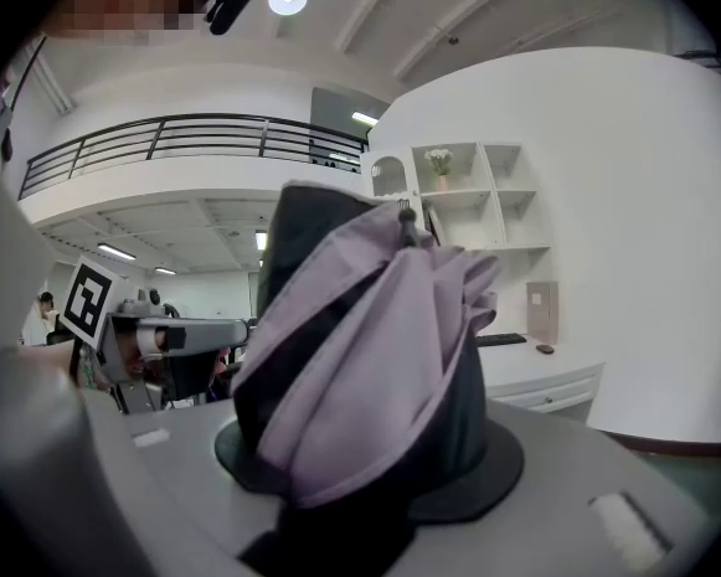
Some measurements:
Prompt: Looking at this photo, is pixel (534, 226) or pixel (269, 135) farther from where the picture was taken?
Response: pixel (269, 135)

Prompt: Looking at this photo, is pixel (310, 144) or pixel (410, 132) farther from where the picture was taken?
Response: pixel (310, 144)

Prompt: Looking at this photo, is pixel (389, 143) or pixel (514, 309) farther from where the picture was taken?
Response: pixel (389, 143)

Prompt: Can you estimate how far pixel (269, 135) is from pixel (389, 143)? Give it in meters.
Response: around 1.66 m

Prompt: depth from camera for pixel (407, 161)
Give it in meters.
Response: around 0.91 m

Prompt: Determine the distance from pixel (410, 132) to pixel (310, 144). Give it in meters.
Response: around 1.47 m

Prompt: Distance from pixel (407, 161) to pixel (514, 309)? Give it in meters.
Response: around 1.09 m

